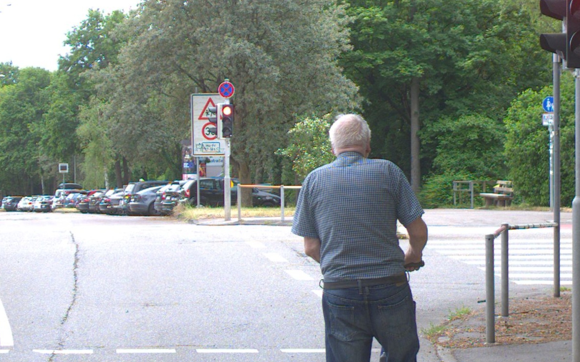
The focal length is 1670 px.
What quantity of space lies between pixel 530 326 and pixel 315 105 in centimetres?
3591

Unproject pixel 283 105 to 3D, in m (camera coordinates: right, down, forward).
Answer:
(-0.19, -2.28, 51.09)

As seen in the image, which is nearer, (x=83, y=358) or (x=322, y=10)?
(x=83, y=358)

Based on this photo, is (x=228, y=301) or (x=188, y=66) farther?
(x=188, y=66)

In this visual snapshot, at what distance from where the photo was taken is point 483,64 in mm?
60328

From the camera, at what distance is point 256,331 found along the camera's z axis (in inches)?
640

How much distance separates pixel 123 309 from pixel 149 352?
3680 millimetres

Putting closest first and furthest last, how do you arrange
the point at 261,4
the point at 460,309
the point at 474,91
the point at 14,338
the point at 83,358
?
1. the point at 83,358
2. the point at 14,338
3. the point at 460,309
4. the point at 261,4
5. the point at 474,91

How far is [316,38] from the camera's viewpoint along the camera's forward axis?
51.9 metres

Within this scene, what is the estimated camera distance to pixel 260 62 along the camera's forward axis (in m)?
52.0

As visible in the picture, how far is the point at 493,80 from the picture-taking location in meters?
61.5

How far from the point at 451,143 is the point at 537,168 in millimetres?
13250

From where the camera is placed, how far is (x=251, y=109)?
5346 cm

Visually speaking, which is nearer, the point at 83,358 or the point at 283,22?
the point at 83,358

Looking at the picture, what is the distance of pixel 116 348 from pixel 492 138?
47142 mm

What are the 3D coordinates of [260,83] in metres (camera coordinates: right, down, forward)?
(-0.90, -2.99, 51.35)

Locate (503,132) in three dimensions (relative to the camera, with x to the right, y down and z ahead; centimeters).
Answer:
(769, -173, 6022)

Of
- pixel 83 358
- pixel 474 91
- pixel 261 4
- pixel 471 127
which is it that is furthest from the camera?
pixel 474 91

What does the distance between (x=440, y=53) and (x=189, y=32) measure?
1202 cm

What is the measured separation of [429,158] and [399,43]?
443 centimetres

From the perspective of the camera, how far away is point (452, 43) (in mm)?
61085

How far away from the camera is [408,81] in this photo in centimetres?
6111

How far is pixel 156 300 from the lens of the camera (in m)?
19.2
